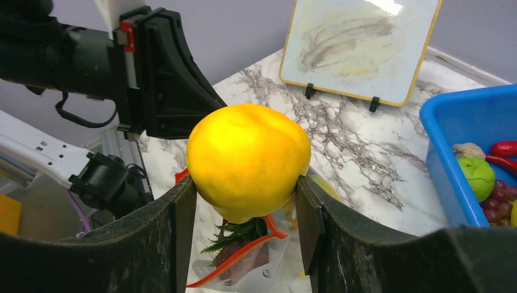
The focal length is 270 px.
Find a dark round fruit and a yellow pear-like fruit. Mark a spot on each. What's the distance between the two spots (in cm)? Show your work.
Dark round fruit: pixel (491, 204), depth ≈ 36.9 cm
Yellow pear-like fruit: pixel (248, 146), depth ≈ 12.7 cm
Gap in the image plane ≈ 34.1 cm
Depth gap = 36.9 - 12.7 = 24.2 cm
Total distance = sqrt(gap in the image plane^2 + depth gap^2) = sqrt(34.1^2 + 24.2^2) = 41.8 cm
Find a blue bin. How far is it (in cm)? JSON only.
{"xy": [469, 116], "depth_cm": 40.1}
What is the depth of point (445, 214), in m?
0.41
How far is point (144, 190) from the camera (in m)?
0.57
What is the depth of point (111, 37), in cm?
17.9
